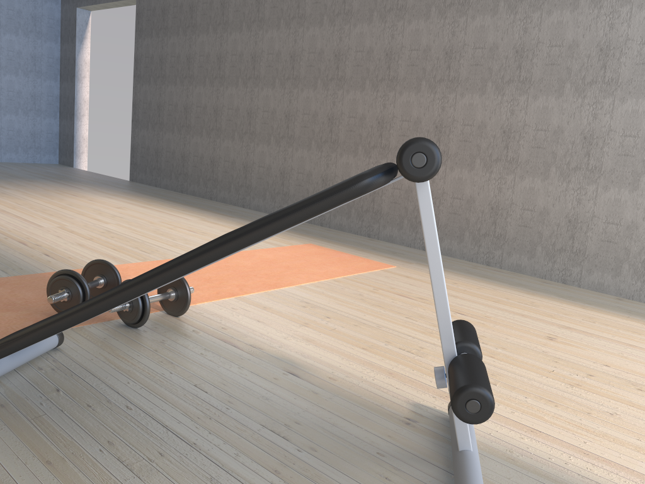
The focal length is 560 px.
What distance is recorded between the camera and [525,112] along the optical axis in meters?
3.52

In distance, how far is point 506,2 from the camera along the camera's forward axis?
3.55m

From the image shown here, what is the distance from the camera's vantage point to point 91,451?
4.05 ft

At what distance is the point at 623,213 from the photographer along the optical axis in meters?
3.19

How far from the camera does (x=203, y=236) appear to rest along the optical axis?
3759mm

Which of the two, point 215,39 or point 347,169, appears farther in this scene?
point 215,39

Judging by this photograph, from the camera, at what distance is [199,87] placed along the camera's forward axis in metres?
5.66

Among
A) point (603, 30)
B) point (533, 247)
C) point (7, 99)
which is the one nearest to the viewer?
point (603, 30)

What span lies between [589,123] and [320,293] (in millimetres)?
1937

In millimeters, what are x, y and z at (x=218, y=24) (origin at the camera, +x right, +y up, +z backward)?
(-1007, 2096, -5395)

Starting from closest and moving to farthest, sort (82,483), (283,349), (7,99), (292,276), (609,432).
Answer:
(82,483) → (609,432) → (283,349) → (292,276) → (7,99)

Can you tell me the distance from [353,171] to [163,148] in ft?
8.73

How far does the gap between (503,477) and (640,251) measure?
2359 millimetres

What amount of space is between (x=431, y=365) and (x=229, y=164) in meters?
3.91

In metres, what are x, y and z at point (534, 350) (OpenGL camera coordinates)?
(0.83, -0.42, -2.19)

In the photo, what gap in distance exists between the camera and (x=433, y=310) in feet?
8.49

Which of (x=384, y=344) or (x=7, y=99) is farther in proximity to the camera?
(x=7, y=99)

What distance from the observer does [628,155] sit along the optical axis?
316 centimetres

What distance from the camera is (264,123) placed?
507cm

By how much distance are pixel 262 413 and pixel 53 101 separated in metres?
7.49

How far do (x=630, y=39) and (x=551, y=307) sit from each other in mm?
1582

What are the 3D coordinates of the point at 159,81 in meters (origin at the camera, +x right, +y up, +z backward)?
(-1.79, 1.75, -6.11)

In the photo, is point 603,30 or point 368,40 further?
point 368,40
